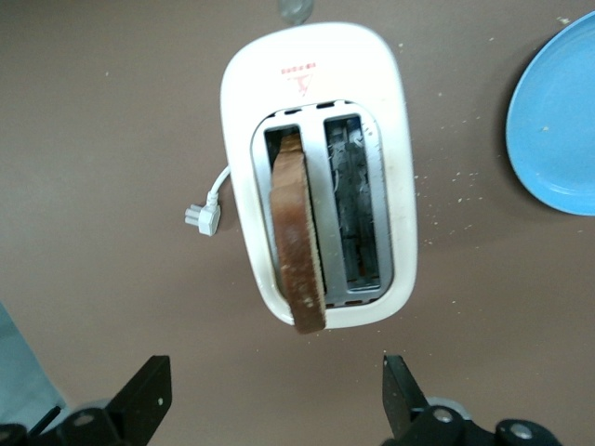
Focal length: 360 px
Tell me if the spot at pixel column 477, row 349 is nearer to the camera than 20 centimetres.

No

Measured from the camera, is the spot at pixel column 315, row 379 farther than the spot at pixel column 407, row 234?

Yes

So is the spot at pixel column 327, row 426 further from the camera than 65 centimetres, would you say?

No

